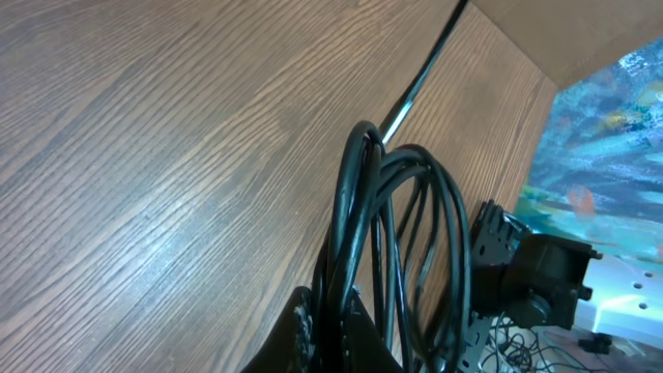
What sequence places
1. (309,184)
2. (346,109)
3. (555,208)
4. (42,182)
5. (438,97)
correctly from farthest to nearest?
(555,208) > (438,97) > (346,109) > (309,184) > (42,182)

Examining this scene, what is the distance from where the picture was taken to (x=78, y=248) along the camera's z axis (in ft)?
1.047

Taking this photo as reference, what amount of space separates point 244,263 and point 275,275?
36 millimetres

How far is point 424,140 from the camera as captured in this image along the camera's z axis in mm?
533

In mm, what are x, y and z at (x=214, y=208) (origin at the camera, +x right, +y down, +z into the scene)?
(-132, 25, 378)

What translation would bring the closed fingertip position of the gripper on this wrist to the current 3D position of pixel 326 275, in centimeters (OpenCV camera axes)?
(-0.1, -1.1, -0.8)

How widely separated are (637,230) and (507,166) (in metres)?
0.620

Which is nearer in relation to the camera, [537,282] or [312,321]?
[312,321]

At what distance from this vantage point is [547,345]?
1.547m

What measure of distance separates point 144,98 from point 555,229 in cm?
116.6

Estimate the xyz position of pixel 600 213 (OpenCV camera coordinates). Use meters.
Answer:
(0.744, 0.075, 0.926)

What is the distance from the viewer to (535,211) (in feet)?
3.454

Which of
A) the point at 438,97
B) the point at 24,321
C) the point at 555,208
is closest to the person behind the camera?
the point at 24,321

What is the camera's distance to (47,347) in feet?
0.948

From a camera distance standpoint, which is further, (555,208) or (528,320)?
(555,208)

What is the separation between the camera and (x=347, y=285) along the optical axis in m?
0.084

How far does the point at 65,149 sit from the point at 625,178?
110.3 centimetres

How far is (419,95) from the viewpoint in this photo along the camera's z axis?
0.558 metres

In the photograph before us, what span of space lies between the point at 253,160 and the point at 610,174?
89.6cm

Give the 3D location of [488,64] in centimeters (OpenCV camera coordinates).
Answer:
(30.8, -24.1, 66.1)

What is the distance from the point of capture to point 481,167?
0.564m

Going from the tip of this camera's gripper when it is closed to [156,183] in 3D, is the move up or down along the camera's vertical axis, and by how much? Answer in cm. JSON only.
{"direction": "up", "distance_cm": 3.7}

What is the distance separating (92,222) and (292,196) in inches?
8.23

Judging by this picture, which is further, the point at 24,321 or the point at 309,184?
the point at 309,184

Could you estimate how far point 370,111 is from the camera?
0.509 metres

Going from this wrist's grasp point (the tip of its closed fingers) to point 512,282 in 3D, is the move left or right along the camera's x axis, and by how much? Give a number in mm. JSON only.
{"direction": "right", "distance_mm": 185}

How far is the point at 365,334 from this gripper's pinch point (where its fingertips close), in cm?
2.9
